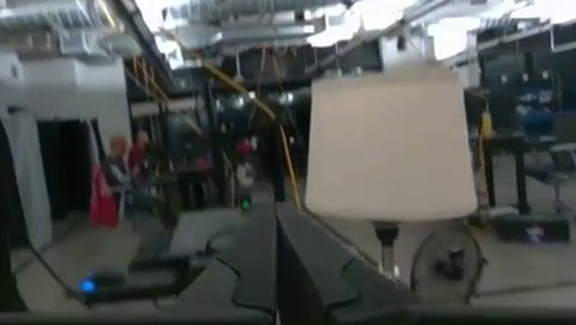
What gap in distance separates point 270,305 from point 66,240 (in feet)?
18.20

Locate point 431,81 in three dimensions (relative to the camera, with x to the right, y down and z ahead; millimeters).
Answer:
(198, -114, 627)

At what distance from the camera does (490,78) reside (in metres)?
5.61

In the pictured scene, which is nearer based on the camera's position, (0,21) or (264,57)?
(0,21)

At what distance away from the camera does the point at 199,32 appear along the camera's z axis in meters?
5.16

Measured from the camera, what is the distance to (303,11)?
5.34 metres

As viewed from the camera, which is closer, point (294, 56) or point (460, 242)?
point (460, 242)

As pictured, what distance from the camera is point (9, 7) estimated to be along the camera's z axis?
13.302ft

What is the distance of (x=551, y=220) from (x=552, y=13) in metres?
2.71

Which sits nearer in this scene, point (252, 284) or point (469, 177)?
point (252, 284)

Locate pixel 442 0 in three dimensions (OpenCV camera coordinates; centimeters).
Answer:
(181.0, -191.6, 526.1)

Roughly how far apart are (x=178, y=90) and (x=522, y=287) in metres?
3.96

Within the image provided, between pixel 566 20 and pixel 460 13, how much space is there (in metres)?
1.22

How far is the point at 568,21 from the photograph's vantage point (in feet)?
18.17

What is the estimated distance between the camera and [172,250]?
1.32m

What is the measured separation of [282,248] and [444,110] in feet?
1.93

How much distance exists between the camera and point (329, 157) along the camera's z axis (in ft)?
2.24

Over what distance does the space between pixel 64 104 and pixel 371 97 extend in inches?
210.03

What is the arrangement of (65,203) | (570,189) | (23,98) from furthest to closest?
(570,189)
(65,203)
(23,98)

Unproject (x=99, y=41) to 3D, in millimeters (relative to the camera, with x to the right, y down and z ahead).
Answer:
(-2286, -1465, 4921)

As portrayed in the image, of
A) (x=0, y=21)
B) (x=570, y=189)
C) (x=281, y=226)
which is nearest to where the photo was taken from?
(x=281, y=226)

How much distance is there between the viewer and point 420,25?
18.157 feet

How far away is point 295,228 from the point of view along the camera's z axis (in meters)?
0.09
